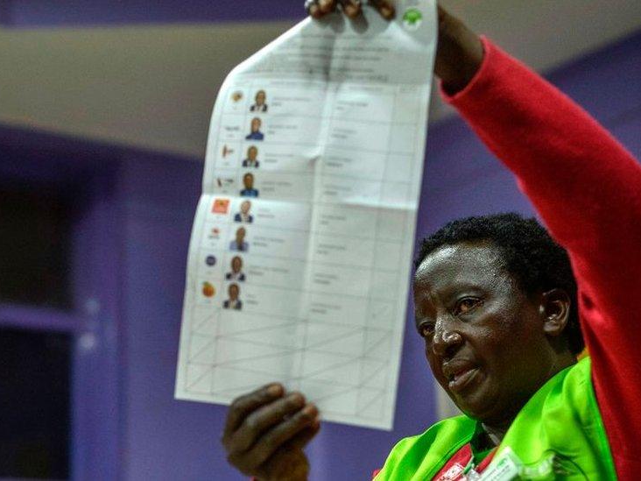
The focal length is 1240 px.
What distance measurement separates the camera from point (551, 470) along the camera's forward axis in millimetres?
1282

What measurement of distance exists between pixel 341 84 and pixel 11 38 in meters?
2.62

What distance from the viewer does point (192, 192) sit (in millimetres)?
4275

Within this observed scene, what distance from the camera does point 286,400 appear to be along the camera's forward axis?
106cm

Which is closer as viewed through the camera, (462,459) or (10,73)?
(462,459)

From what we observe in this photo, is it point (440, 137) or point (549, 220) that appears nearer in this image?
point (549, 220)

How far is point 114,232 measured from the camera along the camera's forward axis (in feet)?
13.5

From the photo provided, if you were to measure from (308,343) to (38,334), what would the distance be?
3.09 metres

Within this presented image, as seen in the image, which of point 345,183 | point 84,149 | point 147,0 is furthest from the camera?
point 84,149

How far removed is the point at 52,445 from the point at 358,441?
980 millimetres

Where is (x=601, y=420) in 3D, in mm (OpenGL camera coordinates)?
(298, -192, -1314)

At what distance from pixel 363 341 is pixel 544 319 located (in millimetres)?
499

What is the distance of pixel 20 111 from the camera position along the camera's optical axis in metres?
3.98

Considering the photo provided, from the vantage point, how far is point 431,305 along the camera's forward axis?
1.50 metres

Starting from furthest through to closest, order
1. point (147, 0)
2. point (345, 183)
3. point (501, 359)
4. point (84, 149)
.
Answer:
point (84, 149)
point (147, 0)
point (501, 359)
point (345, 183)

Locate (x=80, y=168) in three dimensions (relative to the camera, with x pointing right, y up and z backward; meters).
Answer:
(-0.83, 0.25, -4.26)

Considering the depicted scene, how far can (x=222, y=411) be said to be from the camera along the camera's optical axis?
4036mm

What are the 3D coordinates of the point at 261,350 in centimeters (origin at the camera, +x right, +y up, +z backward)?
(-5, -10, -109)

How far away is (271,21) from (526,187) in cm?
243

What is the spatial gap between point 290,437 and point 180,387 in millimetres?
110

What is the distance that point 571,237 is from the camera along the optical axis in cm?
114

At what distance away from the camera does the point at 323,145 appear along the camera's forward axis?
44.0 inches

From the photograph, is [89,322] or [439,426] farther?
[89,322]
